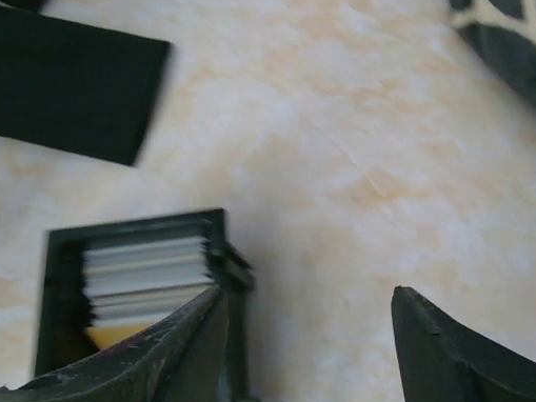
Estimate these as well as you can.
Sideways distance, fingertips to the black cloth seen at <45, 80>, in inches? 9.8 to the left
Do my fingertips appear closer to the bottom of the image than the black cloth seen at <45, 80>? yes
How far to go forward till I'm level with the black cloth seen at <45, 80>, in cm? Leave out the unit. 29.1
